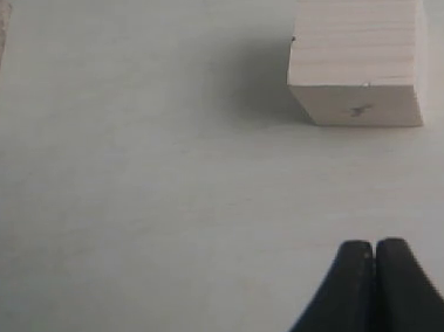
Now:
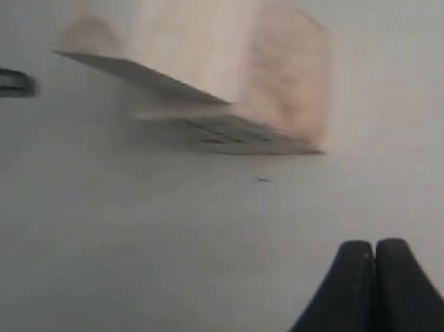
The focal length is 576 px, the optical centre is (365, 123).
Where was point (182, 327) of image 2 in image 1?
out of view
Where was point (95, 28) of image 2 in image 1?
out of view
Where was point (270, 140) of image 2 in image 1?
out of view
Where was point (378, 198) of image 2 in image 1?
[51, 183]
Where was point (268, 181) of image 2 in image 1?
out of view
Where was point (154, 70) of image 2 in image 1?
out of view
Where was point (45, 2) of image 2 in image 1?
out of view
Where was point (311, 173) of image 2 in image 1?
out of view
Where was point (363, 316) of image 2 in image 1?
on the gripper
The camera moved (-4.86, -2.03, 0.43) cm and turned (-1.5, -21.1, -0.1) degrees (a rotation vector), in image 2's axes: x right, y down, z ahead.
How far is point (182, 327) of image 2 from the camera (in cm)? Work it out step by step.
In image 1: out of view, so can't triangulate
Depth by eye ≈ 36.8 cm
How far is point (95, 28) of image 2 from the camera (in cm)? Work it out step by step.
In image 1: out of view, so can't triangulate
Depth by eye ≈ 25.3 cm
